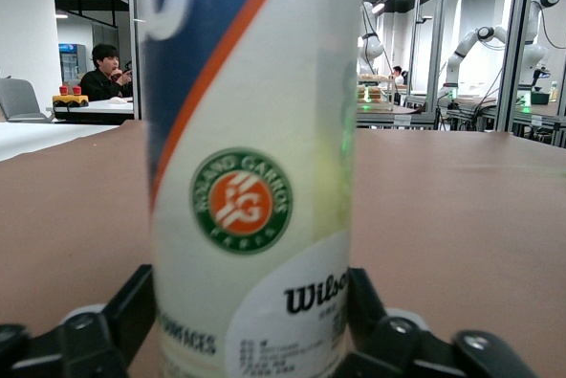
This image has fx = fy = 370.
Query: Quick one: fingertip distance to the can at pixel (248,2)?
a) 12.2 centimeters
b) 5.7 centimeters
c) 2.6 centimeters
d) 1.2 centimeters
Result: a)
